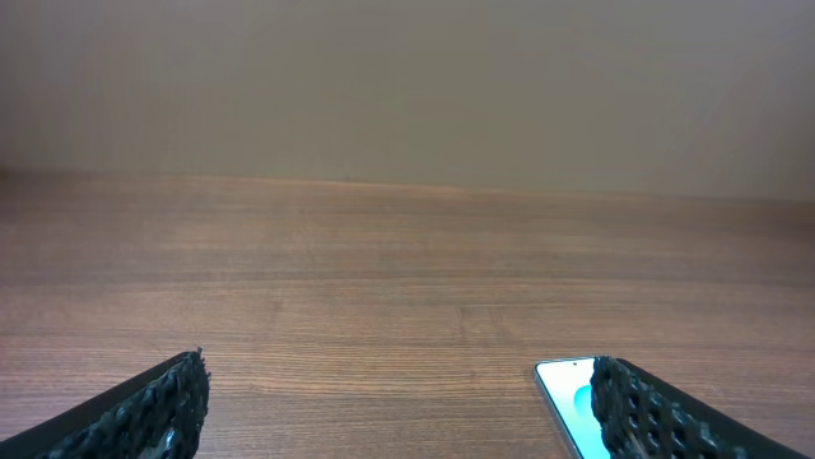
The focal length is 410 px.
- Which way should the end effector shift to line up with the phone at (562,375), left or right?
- The answer is right.
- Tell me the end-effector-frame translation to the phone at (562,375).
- You'd move 11.7 cm right, 16.3 cm down and 16.1 cm forward.
